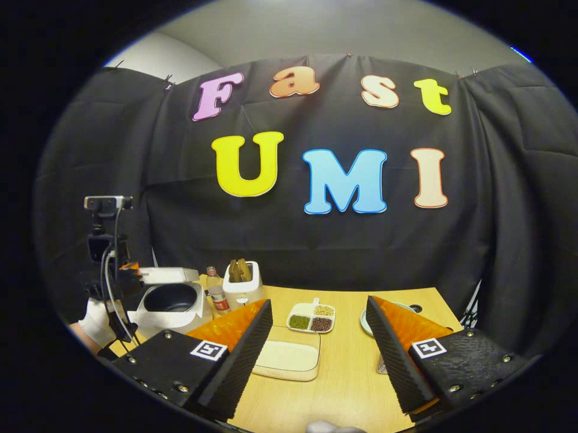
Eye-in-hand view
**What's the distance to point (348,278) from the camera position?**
~82 cm

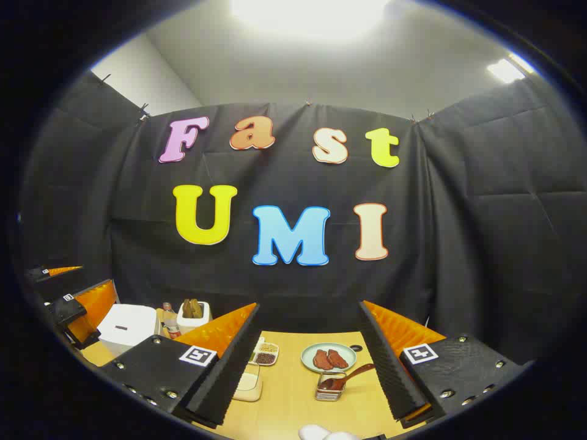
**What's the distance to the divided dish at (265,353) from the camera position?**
~57 cm

